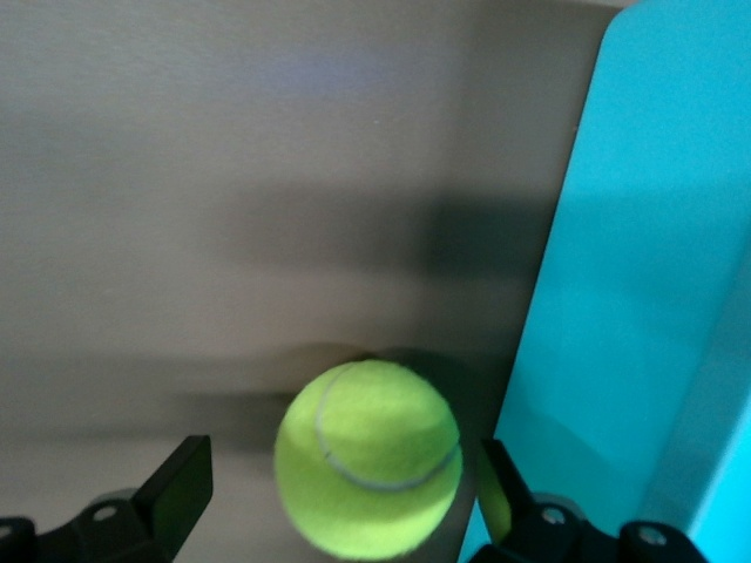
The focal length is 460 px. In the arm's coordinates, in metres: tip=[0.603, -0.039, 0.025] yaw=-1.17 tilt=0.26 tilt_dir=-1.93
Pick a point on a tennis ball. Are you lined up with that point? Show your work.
Tennis ball: pixel (369, 454)
Where the gripper would land: (348, 448)
Gap right in the picture ≈ 0.004 m
Gap up in the picture ≈ 0.011 m
Picture right, in the arm's axes = (cos(yaw), sin(yaw)) = (cos(-1.17), sin(-1.17)) = (0.390, -0.921)
Picture up, in the arm's axes = (-sin(yaw), cos(yaw)) = (0.921, 0.390)
Move = gap right × picture right + gap up × picture up = 0.004 × (0.390, -0.921) + 0.011 × (0.921, 0.390) = (0.012, 0.001) m
Target = tip + move = (0.603, -0.039) + (0.012, 0.001) = (0.615, -0.038) m
Length of the move = √(0.012² + 0.001²) = 0.012 m
Lined up (within 0.02 m)? 0.012 < 0.02, so yes
